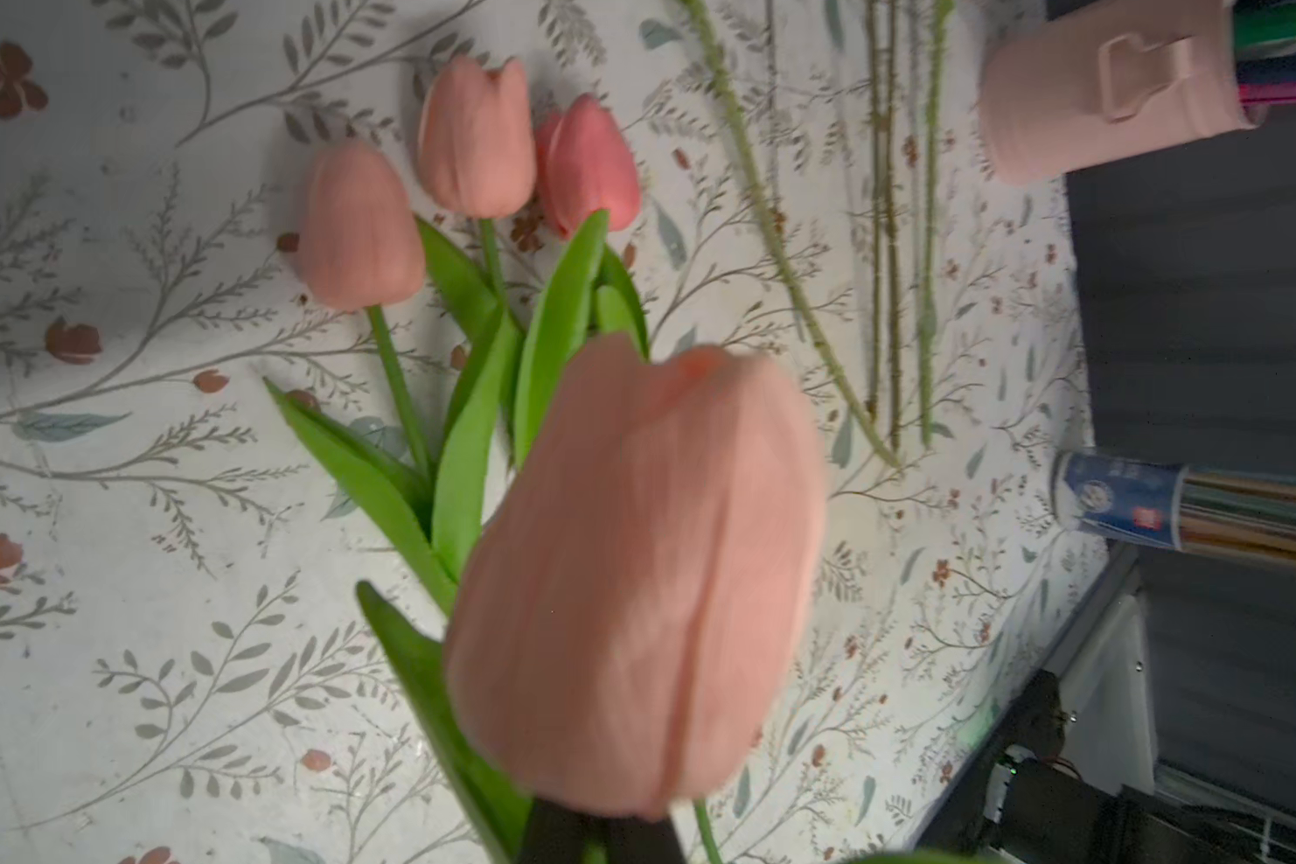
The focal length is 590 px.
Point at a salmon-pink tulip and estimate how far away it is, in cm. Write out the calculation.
Position in the image: (358, 252)
Opposite edges: (298, 242), (411, 210)
Size in pixels = √((411 − 298)² + (242 − 210)²) = 117 px
Actual size ≈ 3.0 cm
Depth = focal length × actual size ÷ size in pixels = 590 × 3.0 ÷ 117 = 15.1 cm
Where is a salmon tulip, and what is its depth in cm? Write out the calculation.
Position in the image: (474, 124)
Opposite edges: (419, 137), (531, 137)
Size in pixels = 531 − 419 = 112 px
Actual size ≈ 3.3 cm
Depth = focal length × actual size ÷ size in pixels = 590 × 3.3 ÷ 112 = 17.4 cm
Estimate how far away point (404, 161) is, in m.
0.19
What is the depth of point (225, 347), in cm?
16.8
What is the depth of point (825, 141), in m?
0.31
